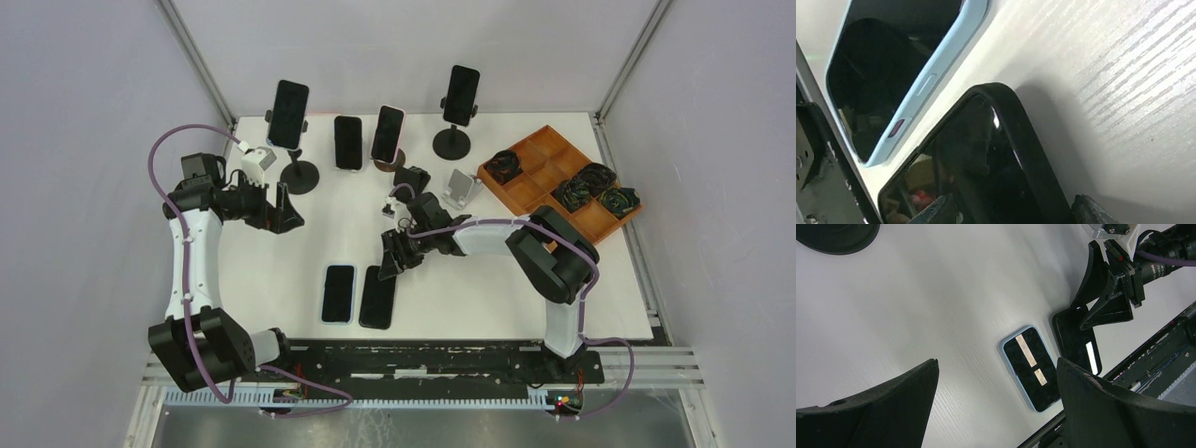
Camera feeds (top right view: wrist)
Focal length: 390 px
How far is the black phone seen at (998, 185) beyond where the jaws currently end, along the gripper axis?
Projected onto the approach axis, the distance from the fingertips to the black phone seen at (998, 185) comes to 0.010 m.
